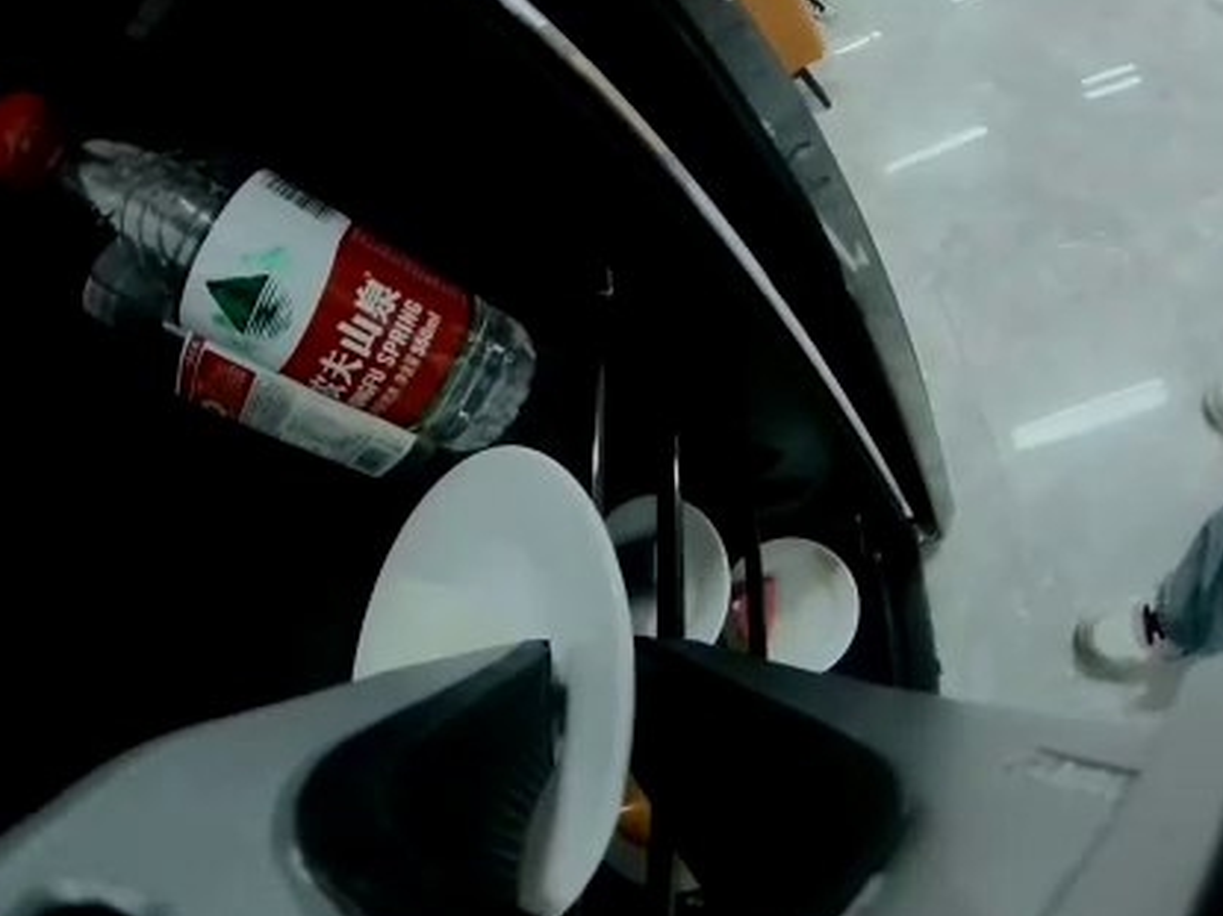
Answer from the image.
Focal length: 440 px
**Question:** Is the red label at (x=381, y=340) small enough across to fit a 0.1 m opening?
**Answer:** Yes.

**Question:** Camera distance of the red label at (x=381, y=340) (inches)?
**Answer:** Somewhere near 5.4 in.

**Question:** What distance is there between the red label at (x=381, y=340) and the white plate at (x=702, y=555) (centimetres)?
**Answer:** That's roughly 28.6 cm.

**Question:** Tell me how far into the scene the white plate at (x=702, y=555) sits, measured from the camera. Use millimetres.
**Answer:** It's about 333 mm away.

